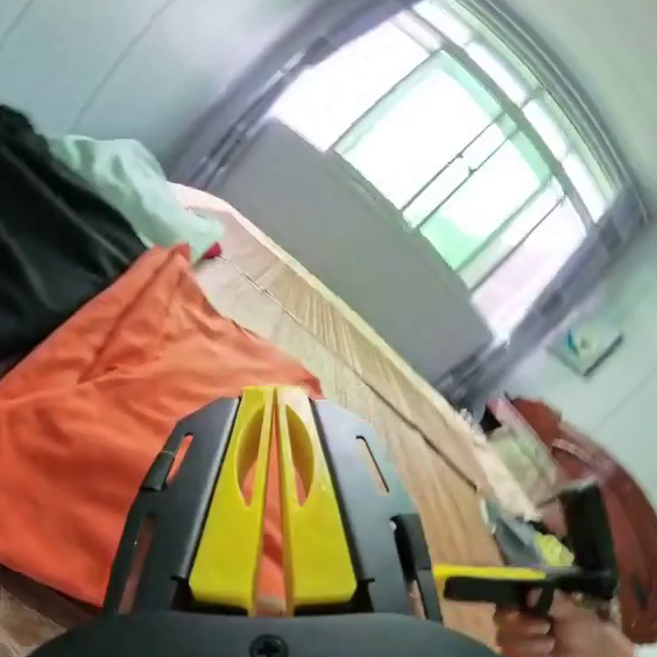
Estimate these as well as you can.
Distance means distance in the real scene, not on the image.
[INFO] distance from pixel (x=411, y=317) to pixel (x=443, y=225): 0.88 m.
[INFO] camera depth of pixel (x=508, y=538): 0.92 m.
[INFO] pixel (x=452, y=297) / pixel (x=503, y=283) distance: 0.63 m.
[INFO] depth at pixel (x=411, y=317): 3.00 m.
[INFO] farther-by pixel (x=503, y=283) vs pixel (x=281, y=186): 0.49 m.
[INFO] camera range to pixel (x=562, y=333): 2.88 m.
[INFO] Distance (pixel (x=562, y=333), pixel (x=281, y=186)): 2.91 m.
[INFO] pixel (x=443, y=225) depth value: 2.89 m.
